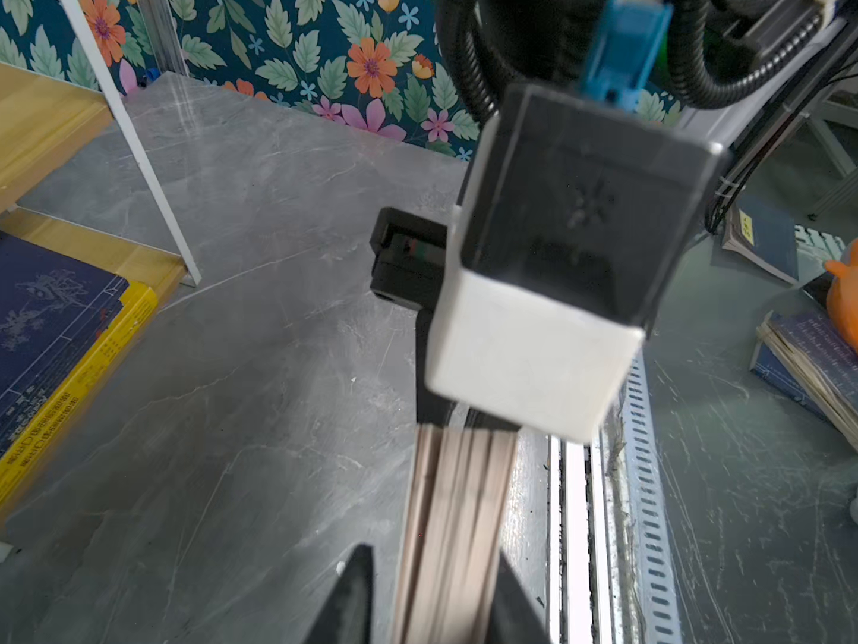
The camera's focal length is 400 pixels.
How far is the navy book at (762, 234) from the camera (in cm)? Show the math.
Physical span ≈ 13.8 cm
Edge pixels: (728, 216), (796, 252)
Apparent span = √((796 - 728)² + (252 - 216)²) = 77 px
Distance from the camera = focal length × physical span / apparent span = 400 × 13.8 / 77 = 71.7 cm
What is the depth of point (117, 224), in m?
0.505
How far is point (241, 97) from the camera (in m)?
0.691
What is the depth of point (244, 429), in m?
0.402
